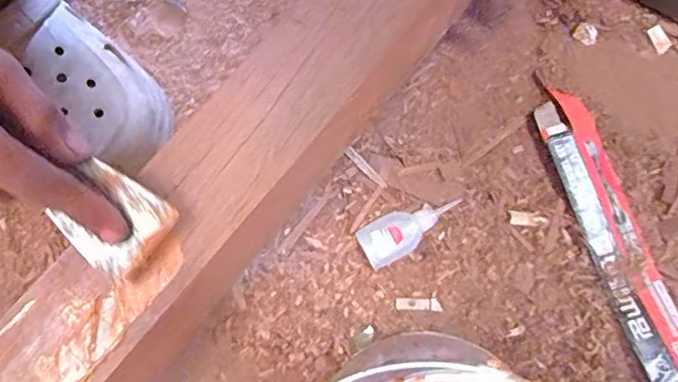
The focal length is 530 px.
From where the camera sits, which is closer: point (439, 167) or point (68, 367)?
point (68, 367)

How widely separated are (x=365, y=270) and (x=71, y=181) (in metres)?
0.250

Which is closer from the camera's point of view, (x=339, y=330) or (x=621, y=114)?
(x=339, y=330)

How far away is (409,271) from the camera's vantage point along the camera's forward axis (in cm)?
43.1

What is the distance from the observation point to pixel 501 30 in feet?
1.626

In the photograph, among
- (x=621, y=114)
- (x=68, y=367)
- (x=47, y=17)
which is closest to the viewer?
(x=68, y=367)

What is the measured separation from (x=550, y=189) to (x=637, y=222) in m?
0.071

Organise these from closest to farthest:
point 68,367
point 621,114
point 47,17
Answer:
1. point 68,367
2. point 47,17
3. point 621,114

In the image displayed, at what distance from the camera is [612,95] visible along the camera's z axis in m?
0.471

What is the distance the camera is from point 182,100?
1.545ft

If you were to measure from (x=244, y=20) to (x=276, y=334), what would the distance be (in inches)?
11.42

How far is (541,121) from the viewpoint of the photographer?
450 millimetres

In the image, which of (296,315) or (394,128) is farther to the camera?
(394,128)

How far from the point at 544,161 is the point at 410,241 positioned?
139mm

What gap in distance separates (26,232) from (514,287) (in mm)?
409

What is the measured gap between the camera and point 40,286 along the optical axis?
278 millimetres

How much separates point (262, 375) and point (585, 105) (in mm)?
352

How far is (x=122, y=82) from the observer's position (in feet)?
1.338

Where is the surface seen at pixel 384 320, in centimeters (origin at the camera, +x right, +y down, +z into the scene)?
(3.5, 10.0, 42.0)

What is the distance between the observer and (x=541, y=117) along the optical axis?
453mm

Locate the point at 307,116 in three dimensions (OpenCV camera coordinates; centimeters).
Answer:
(-1.8, -4.3, 29.9)

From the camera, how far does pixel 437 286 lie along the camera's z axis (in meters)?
0.431

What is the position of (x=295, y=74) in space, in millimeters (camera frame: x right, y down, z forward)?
(-26, -69, 305)
